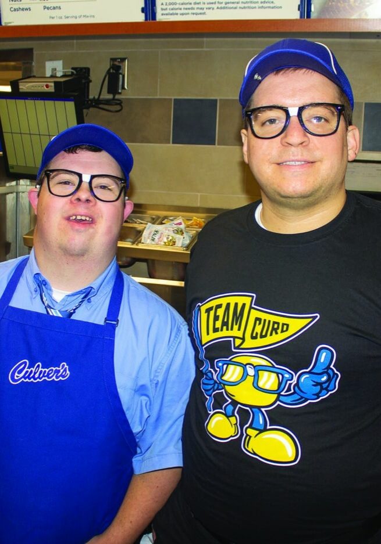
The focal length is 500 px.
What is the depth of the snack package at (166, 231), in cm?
233.4
